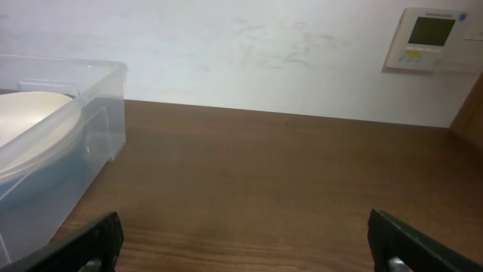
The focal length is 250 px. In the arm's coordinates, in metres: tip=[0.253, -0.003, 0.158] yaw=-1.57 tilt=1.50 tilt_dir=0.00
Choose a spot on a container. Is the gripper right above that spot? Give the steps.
Container: at (54, 158)
Going straight down, the gripper lands: below the image
Offset right in the image ≈ -0.189 m
Offset up in the image ≈ 0.144 m
Image right, in the arm's axes = (cos(yaw), sin(yaw)) = (cos(-1.57), sin(-1.57)) = (0.001, -1.000)
Image up, in the arm's axes = (-sin(yaw), cos(yaw)) = (1.000, 0.001)
Move = offset right × image right + offset up × image up = -0.189 × (0.001, -1.000) + 0.144 × (1.000, 0.001) = (0.144, 0.189) m
New position = tip + move = (0.253, -0.003) + (0.144, 0.189) = (0.397, 0.186) m
Length of the move = √(0.144² + 0.189²) = 0.238 m
Lined up (within 0.02 m)? 0.238 ≥ 0.02, so no
